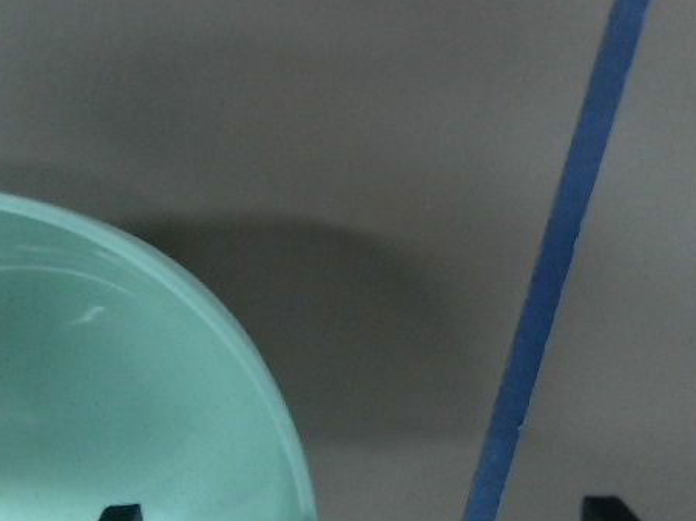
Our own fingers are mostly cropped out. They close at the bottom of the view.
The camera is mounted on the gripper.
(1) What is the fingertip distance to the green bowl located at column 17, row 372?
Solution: The green bowl located at column 17, row 372 sits 109 mm from the gripper's fingertips.
